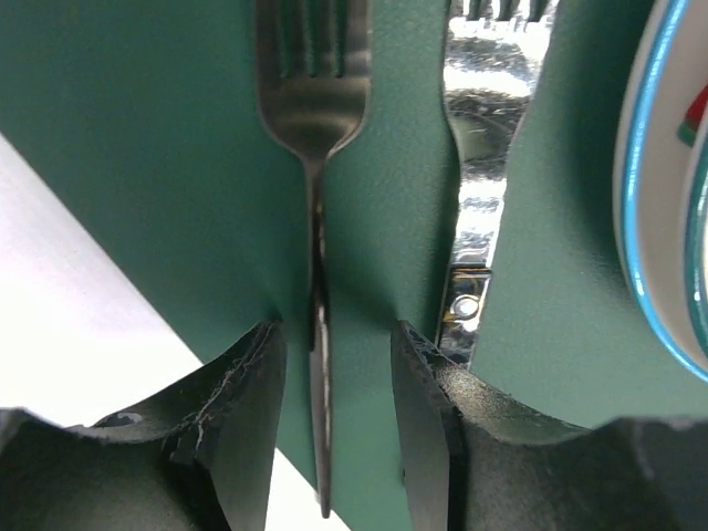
Q: the depth at the silver fork at pixel (477, 166)?
A: 12.5 centimeters
Q: Work out how far the spot at pixel (505, 93) is from the camera's viewpoint.
A: 11.9 centimeters
Q: Does the spot at pixel (479, 268) fall at a range of less than 8 centimeters from the camera? Write 1 for yes and 0 for no.
A: 0
Q: Distance of the spot at pixel (553, 200) from the lens?
A: 13.7 centimeters
